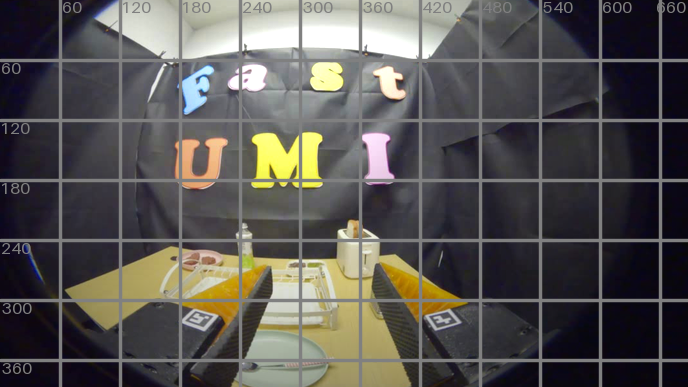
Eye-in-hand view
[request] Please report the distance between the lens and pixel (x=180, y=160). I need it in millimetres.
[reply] 842
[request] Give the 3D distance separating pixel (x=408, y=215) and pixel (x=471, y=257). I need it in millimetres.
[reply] 447
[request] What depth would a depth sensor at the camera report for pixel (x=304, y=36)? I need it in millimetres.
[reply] 1045
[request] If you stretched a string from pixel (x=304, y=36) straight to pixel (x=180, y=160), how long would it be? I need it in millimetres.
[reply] 1269
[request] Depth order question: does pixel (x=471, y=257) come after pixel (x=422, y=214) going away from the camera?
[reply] No
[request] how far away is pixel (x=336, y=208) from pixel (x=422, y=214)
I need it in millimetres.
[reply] 484
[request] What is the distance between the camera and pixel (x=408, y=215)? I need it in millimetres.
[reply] 1108
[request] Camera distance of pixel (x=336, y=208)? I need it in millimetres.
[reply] 1026
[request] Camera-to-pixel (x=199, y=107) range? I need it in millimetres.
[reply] 866
